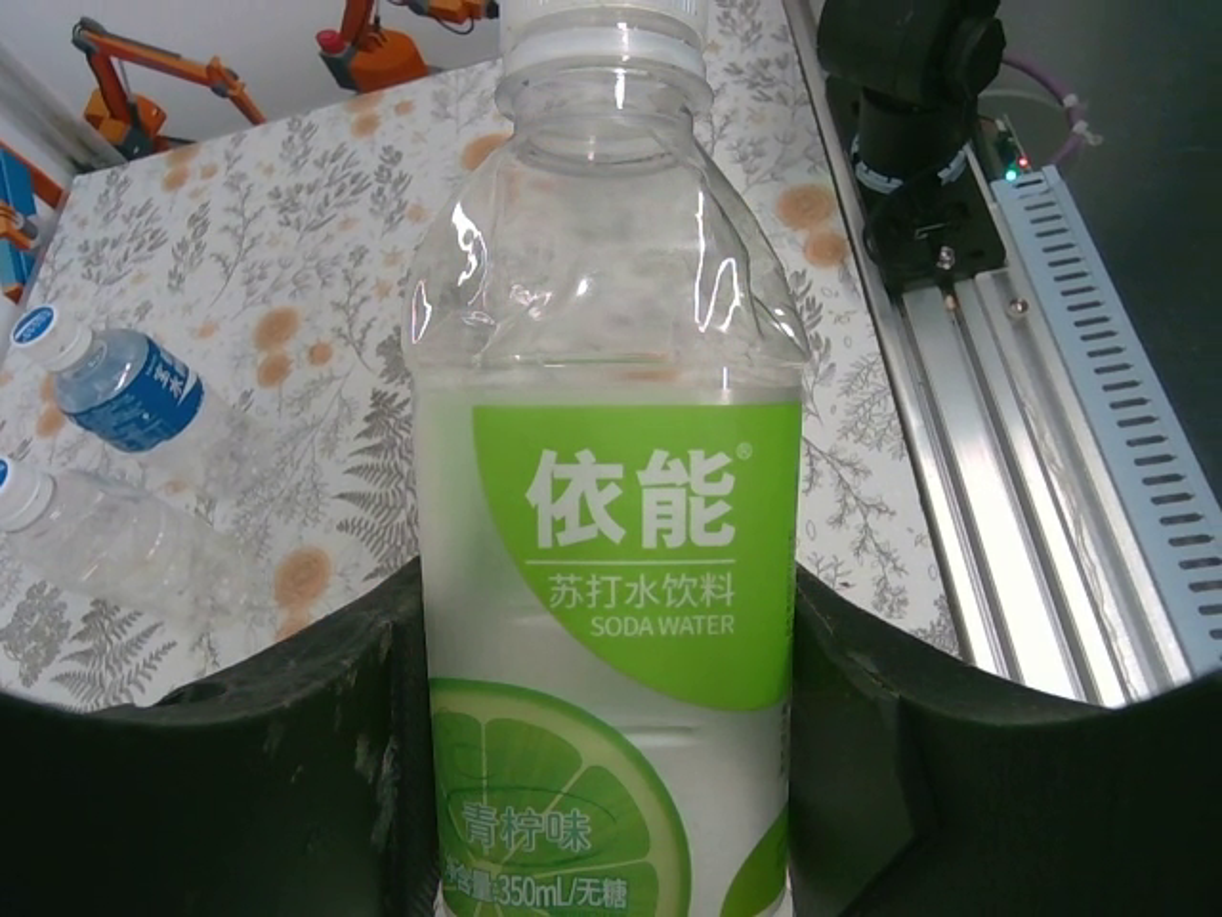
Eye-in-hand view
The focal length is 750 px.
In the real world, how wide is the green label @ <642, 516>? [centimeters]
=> 3.7 cm
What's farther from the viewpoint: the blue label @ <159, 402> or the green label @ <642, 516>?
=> the blue label
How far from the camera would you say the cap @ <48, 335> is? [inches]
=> 15.4 in
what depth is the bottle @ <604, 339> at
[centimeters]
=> 9.5 cm
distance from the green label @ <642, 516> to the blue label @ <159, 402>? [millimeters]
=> 436 mm
